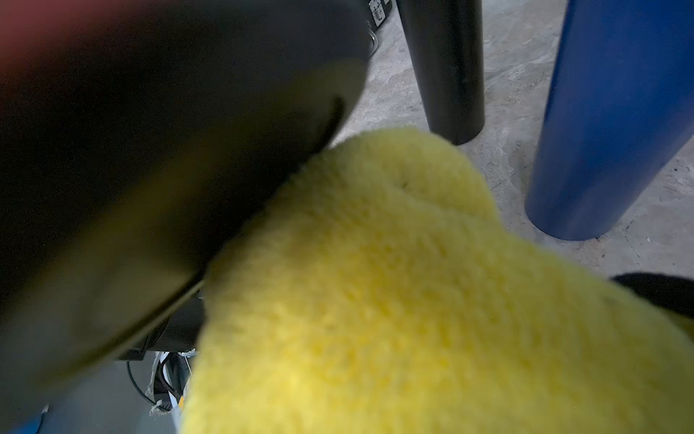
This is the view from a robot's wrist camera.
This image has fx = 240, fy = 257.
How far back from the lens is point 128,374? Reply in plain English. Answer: In camera coordinates, point 128,374 has a depth of 37.7 cm.
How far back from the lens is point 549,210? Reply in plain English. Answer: In camera coordinates, point 549,210 has a depth of 19.6 cm.
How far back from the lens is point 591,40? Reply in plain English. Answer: In camera coordinates, point 591,40 has a depth of 10.1 cm.
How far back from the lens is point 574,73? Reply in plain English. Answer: In camera coordinates, point 574,73 has a depth of 11.5 cm.
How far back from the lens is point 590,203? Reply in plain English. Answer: In camera coordinates, point 590,203 has a depth of 16.6 cm.
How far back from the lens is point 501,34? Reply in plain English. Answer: In camera coordinates, point 501,34 has a depth of 35.1 cm.
